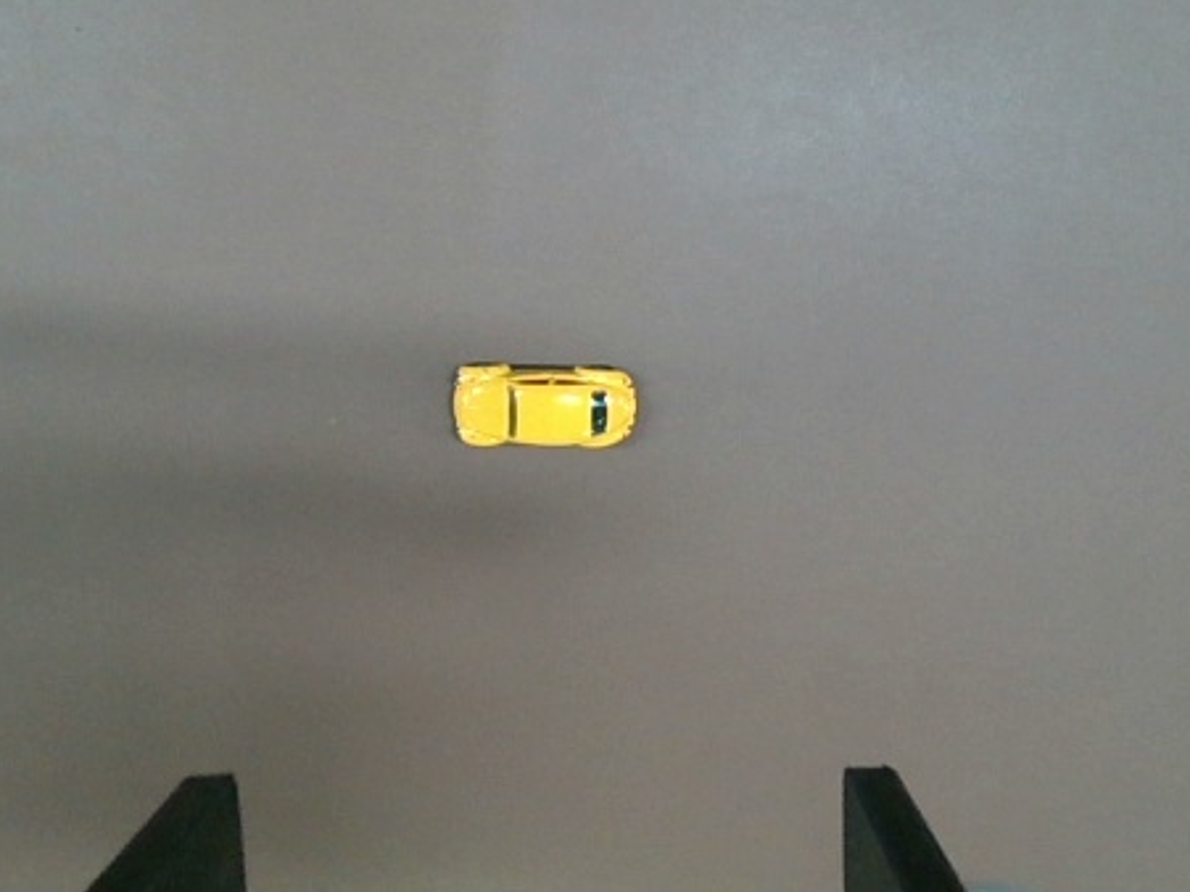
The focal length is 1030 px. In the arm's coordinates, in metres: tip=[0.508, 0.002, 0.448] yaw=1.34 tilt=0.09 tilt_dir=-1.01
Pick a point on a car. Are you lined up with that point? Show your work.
Car: pixel (550, 407)
Where the gripper would land: (635, 376)
Error right in the image ≈ -0.047 m
Error up in the image ≈ -0.013 m
Image right, in the arm's axes = (cos(yaw), sin(yaw)) = (cos(1.34), sin(1.34)) = (0.229, 0.973)
Image up, in the arm's axes = (-sin(yaw), cos(yaw)) = (-0.973, 0.229)
Move = error right × image right + error up × image up = -0.047 × (0.229, 0.973) + (-0.013) × (-0.973, 0.229) = (0.002, -0.049) m
New position = tip + move = (0.508, 0.002) + (0.002, -0.049) = (0.510, -0.047) m
Distance to move = √(0.002² + (-0.049)²) = 0.049 m
Lined up (within 0.02 m)? 0.049 ≥ 0.02, so no
